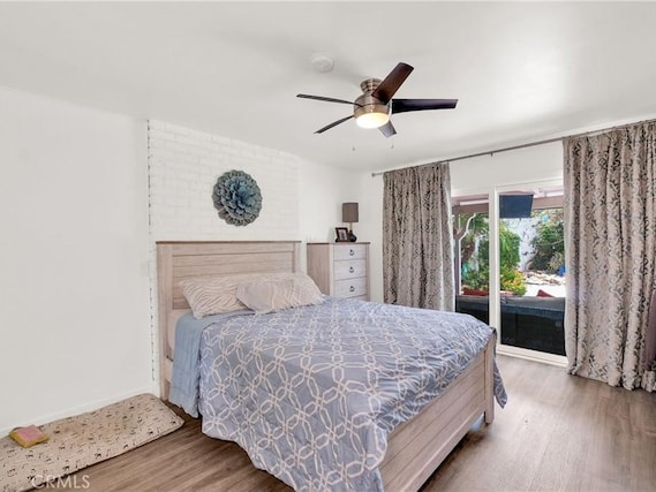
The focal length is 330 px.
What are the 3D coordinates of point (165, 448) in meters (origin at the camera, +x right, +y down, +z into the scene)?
(-1.06, 1.33, 2.15)

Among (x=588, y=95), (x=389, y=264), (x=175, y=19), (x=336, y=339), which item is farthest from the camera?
(x=389, y=264)

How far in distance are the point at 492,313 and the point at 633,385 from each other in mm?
1326

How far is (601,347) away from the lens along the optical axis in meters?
3.11

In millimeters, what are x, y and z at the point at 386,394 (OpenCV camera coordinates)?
(256, 650, 1455)

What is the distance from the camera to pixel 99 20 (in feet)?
5.22

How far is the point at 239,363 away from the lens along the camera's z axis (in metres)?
2.02

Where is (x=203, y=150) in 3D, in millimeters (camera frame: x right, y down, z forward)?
(-1227, -941, 3240)

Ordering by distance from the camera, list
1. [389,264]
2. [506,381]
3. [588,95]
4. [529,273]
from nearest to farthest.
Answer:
[588,95], [506,381], [529,273], [389,264]

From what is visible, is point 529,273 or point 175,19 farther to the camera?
point 529,273

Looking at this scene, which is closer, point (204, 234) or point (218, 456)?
point (218, 456)

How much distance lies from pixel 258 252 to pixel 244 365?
1790mm

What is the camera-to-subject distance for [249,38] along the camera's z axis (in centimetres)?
175

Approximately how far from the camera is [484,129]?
3189 mm

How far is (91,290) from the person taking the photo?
2.61 meters

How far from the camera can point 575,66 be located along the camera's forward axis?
2094 mm

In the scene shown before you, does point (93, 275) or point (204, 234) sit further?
point (204, 234)

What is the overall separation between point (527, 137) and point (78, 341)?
4.52 meters

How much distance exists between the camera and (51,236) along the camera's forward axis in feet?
7.97

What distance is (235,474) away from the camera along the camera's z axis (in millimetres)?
1914

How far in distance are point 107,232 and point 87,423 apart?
1.45 meters

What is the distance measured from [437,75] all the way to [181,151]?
2291mm

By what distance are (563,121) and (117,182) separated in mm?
3939
